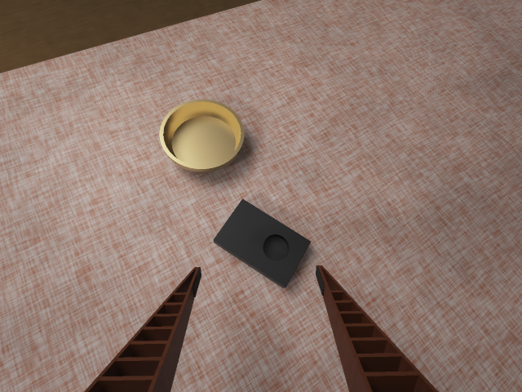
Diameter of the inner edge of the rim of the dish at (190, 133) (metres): 0.07 meters
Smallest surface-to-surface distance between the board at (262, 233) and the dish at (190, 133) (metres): 0.04 meters
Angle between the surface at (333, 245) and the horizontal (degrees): 0°
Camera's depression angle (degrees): 67°
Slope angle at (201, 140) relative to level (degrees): 0°
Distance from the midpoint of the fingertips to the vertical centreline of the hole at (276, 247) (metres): 0.03 meters
